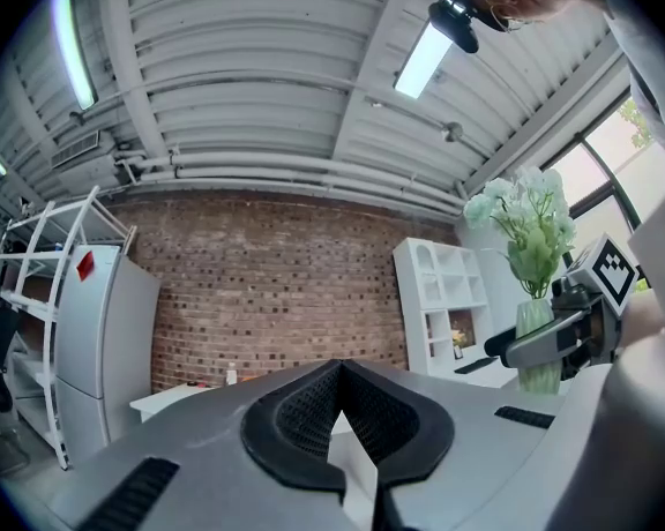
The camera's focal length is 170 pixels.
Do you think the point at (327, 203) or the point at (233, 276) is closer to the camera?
the point at (233, 276)
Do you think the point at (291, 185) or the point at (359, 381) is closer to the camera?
the point at (359, 381)
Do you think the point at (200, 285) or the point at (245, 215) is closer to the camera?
the point at (200, 285)
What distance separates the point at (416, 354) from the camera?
1.21 meters
